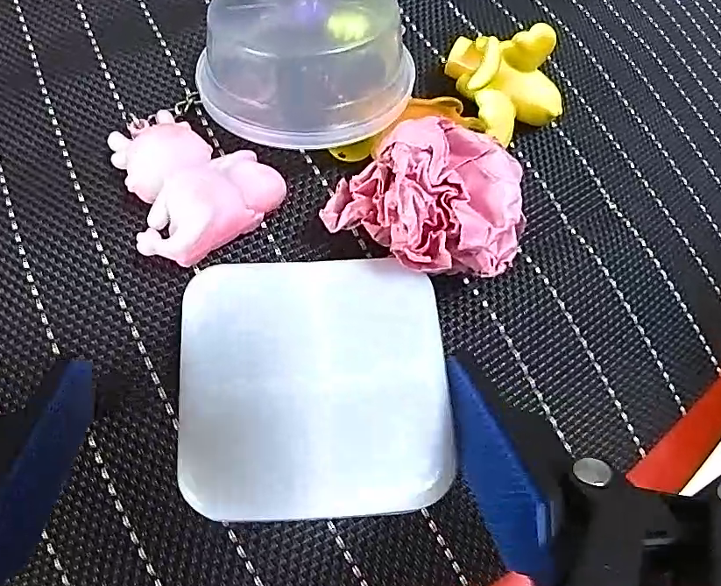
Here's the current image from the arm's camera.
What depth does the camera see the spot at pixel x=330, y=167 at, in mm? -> 141 millimetres
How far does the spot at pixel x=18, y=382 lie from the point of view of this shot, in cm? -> 11 centimetres
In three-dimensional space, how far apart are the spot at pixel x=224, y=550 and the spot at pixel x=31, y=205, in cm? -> 10 centimetres
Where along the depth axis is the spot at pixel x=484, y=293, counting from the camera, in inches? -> 5 inches
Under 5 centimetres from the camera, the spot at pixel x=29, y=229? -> no
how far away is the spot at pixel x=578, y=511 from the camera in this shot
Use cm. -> 8 centimetres
